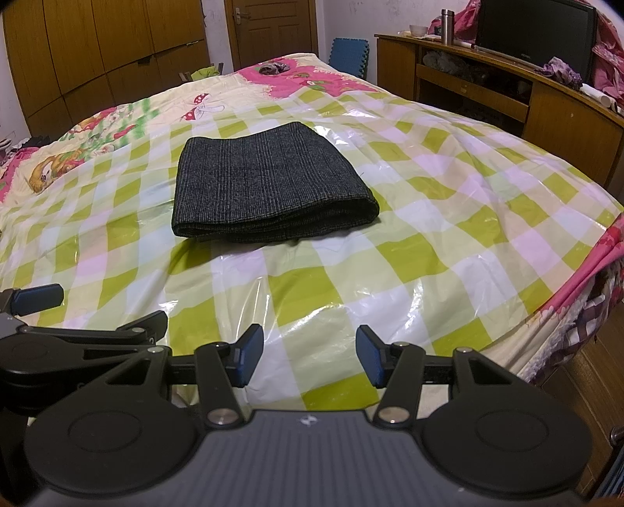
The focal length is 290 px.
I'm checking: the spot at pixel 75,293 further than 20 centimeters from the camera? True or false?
true
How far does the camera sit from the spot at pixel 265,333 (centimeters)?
21.7 centimeters
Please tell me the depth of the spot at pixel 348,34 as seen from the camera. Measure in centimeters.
202.1 centimeters
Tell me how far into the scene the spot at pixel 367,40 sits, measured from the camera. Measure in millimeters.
1867 millimeters
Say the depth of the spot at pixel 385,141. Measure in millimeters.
456 millimeters
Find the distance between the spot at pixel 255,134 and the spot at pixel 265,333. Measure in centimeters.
30.2 centimeters
